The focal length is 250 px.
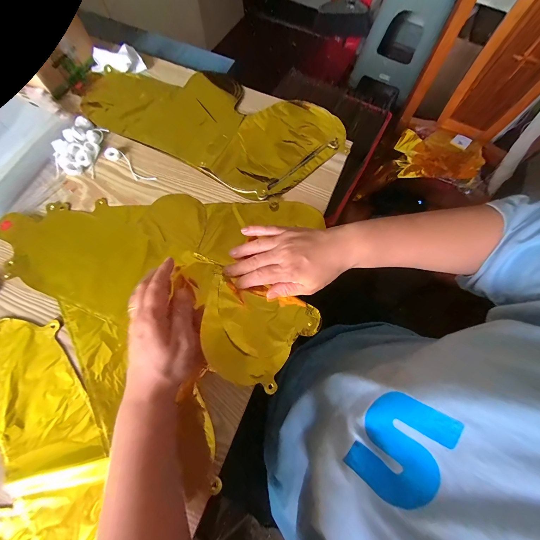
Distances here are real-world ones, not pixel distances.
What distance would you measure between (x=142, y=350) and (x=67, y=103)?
0.469m

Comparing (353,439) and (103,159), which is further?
(103,159)

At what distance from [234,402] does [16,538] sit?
243mm

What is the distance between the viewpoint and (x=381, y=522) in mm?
158

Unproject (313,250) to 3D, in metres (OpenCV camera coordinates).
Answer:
(0.051, -0.023, 0.288)

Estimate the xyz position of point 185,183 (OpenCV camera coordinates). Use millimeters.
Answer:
(-131, -135, 382)

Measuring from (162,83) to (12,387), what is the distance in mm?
509

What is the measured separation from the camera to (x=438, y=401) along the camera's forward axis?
0.179 metres

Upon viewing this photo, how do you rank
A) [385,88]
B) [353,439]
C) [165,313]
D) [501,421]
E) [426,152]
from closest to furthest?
1. [501,421]
2. [353,439]
3. [165,313]
4. [426,152]
5. [385,88]

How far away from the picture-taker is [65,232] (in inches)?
13.71

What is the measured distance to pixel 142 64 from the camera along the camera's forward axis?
44.9 centimetres

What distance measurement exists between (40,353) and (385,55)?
2.084 meters

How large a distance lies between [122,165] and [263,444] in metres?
0.508

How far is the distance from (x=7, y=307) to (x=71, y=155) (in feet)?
0.780

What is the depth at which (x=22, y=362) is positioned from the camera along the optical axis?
29.5 cm

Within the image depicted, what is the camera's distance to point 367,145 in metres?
0.751

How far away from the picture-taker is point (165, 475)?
0.754ft

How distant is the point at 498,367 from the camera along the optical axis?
17.8 centimetres

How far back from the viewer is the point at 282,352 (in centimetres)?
29.6

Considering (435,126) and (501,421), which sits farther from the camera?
(435,126)

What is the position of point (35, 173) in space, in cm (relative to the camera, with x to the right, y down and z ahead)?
(-36.8, -15.1, 38.5)

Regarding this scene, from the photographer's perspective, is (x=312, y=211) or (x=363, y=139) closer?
(x=312, y=211)

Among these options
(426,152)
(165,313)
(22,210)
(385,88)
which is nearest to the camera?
(165,313)
